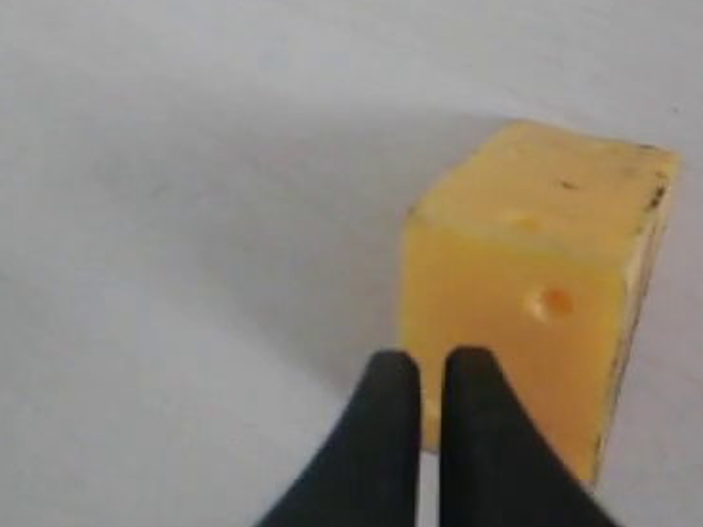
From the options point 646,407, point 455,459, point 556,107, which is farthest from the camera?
point 556,107

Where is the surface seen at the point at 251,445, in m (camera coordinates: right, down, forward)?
(-0.017, 0.030, 0.166)

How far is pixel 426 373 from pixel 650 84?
87mm

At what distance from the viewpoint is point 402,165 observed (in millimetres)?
188

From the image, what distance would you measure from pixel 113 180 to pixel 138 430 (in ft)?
0.178

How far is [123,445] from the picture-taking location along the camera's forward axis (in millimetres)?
170

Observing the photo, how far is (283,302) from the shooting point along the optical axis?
178 millimetres

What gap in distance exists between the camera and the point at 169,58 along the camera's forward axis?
212mm

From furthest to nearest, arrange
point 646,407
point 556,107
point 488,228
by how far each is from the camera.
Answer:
point 556,107 > point 646,407 > point 488,228

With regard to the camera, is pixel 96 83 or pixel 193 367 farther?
pixel 96 83

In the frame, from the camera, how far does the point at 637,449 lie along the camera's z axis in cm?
15.5

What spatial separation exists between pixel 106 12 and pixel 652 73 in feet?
0.412

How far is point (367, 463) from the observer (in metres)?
0.090

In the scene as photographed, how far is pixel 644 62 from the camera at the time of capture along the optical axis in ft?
0.629

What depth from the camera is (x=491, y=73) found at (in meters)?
0.196

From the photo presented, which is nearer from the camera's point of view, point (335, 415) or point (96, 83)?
point (335, 415)

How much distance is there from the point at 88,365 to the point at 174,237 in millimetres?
28

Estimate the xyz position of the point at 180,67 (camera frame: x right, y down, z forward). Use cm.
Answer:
(-3.8, -4.4, 21.0)

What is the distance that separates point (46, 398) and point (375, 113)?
82 millimetres

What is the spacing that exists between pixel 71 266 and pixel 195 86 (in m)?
0.047

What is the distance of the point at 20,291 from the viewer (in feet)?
0.618

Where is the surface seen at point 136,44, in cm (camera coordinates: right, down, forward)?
(-4.9, -5.0, 21.5)
